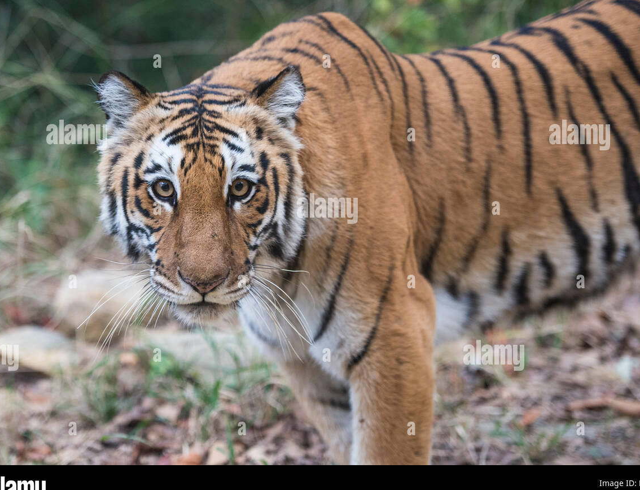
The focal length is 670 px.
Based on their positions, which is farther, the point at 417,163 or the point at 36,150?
the point at 36,150

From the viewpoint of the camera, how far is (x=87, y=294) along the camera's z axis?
4515mm

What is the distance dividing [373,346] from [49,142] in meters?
4.37

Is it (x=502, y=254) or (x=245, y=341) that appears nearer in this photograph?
(x=502, y=254)

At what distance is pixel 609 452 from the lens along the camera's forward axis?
11.0 feet

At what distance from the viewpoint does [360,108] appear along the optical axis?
260cm

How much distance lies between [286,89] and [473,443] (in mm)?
2160

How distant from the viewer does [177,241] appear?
6.98 feet

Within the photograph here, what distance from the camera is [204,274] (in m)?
2.08

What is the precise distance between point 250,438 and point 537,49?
239 centimetres

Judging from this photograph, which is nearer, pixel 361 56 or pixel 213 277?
pixel 213 277

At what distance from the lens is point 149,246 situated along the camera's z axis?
2259 mm

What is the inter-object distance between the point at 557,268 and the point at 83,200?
4.03m

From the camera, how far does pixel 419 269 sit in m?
2.84

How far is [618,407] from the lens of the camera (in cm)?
370

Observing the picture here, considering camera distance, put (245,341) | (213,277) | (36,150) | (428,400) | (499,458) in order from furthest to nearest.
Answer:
(36,150), (245,341), (499,458), (428,400), (213,277)

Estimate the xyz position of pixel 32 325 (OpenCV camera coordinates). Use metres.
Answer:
(-1.97, 0.55, 4.60)

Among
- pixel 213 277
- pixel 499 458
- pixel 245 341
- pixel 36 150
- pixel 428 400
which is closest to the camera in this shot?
pixel 213 277

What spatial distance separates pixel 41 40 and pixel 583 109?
254 inches

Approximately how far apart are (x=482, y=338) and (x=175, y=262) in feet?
9.09

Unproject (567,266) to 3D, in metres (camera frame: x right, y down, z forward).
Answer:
(1.12, 0.10, 3.02)

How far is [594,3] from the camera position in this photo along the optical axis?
10.7ft

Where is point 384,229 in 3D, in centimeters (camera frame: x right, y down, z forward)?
(24, -6, 247)
